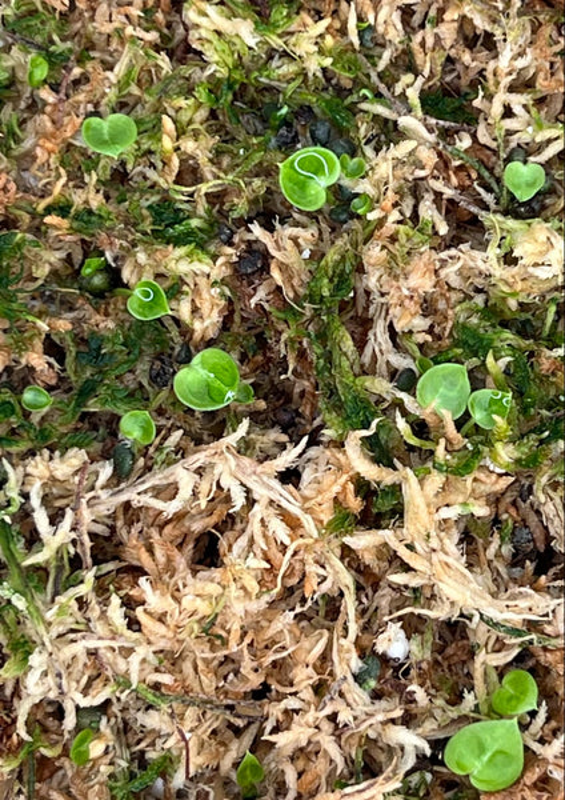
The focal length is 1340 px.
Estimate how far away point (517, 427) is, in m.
0.186
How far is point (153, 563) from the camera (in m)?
0.189
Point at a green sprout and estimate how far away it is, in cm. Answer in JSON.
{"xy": [211, 382], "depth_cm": 18.7}
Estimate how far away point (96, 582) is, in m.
0.191
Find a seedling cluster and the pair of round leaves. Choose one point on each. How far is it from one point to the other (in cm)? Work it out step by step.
Seedling cluster: pixel (495, 738), depth ≈ 17.8 cm
Pair of round leaves: pixel (461, 396), depth ≈ 18.3 cm
Difference in the image plane ≈ 4.5 cm
Depth difference = 18.3 - 17.8 = 0.5 cm
Straight-line distance = sqrt(difference in the image plane^2 + depth difference^2) = sqrt(4.5^2 + 0.5^2) = 4.5 cm
